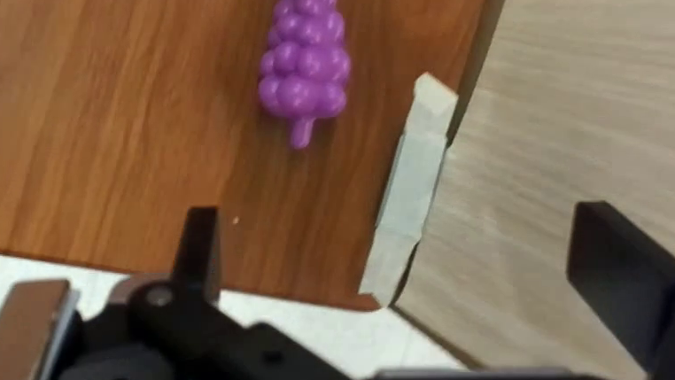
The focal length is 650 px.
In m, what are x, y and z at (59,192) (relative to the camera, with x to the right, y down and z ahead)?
(-0.127, 0.001, 0.290)

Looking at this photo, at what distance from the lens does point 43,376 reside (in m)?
0.090

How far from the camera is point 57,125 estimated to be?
0.281m

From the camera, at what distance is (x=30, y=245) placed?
0.291m

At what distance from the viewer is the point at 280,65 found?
0.288m

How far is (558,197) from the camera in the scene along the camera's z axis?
0.943ft

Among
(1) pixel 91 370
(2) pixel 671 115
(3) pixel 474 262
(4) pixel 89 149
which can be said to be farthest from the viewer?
(3) pixel 474 262

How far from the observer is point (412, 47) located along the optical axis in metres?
0.337

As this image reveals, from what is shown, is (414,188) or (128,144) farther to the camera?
(414,188)

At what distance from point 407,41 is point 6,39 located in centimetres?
19.1

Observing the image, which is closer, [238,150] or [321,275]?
[238,150]

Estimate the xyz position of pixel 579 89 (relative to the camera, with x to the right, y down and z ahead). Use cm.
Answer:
(10.4, -4.4, 28.8)

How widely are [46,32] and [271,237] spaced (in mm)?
146

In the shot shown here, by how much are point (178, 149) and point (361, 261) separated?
0.389 ft

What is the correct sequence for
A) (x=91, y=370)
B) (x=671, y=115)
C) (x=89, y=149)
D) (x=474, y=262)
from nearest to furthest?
(x=91, y=370) → (x=671, y=115) → (x=89, y=149) → (x=474, y=262)

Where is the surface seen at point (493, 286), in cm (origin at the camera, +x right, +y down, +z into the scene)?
(7.3, 4.5, 31.4)

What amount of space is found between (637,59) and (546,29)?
5.8 centimetres

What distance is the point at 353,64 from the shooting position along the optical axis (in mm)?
327

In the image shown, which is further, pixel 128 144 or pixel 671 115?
pixel 128 144

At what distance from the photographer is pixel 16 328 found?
0.324 feet

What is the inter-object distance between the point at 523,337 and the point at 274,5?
0.188 m

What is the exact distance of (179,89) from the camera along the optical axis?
29.7 cm

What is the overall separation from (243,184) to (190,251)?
0.195 meters
